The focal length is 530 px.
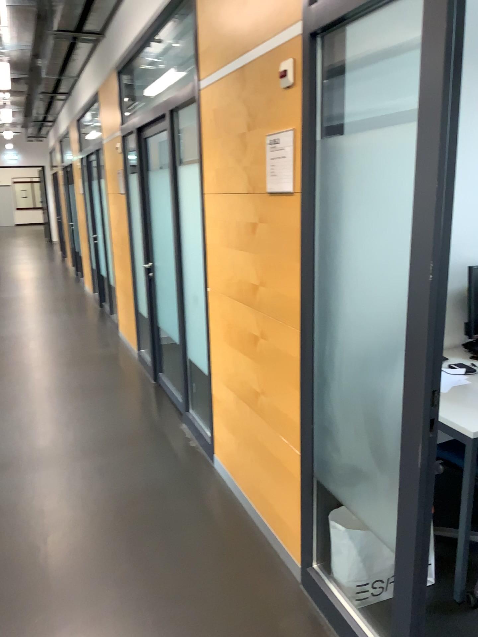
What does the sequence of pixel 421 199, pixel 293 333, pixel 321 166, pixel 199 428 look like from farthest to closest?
pixel 199 428 > pixel 293 333 > pixel 321 166 > pixel 421 199

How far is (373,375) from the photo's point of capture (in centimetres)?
159

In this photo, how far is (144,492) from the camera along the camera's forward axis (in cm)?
286

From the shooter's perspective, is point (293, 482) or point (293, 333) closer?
point (293, 333)

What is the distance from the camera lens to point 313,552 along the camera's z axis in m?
2.13

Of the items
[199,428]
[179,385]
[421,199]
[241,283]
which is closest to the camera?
[421,199]

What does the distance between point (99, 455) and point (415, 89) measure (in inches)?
104

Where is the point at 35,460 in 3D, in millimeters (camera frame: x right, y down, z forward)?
(-1235, 906, 3217)

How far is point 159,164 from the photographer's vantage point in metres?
3.24

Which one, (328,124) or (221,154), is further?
(221,154)

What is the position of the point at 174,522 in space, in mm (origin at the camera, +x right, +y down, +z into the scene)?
(-312, 1036, 2594)

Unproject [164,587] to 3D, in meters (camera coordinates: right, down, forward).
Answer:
(-0.30, 1.13, 2.17)

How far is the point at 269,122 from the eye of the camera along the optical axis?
1967mm

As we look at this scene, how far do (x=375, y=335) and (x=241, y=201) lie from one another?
3.33 feet

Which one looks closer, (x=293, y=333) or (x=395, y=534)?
(x=395, y=534)

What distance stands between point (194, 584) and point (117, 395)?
2.22 meters

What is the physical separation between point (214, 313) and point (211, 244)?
353 millimetres

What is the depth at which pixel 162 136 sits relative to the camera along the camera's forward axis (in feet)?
10.3

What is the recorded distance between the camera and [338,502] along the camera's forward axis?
80.0 inches

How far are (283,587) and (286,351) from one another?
0.96 m

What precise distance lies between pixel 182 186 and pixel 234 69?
2.53 ft

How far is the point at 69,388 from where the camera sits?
435cm

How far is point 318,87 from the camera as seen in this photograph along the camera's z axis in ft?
5.72
